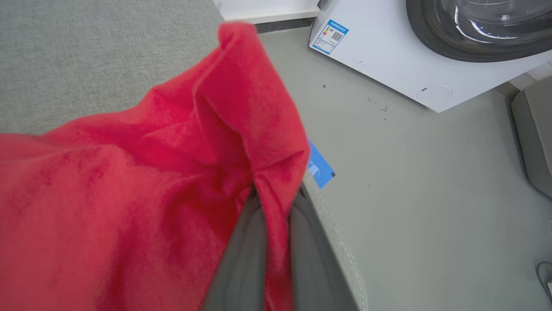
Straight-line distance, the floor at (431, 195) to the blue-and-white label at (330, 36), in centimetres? 59.4 cm.
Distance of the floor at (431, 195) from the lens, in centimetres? 63.1 cm.
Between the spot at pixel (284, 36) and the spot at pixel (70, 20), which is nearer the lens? The spot at pixel (70, 20).
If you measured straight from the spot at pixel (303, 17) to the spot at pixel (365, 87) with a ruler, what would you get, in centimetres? 31.8 cm.
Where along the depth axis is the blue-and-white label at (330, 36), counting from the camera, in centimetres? 68.8 cm.
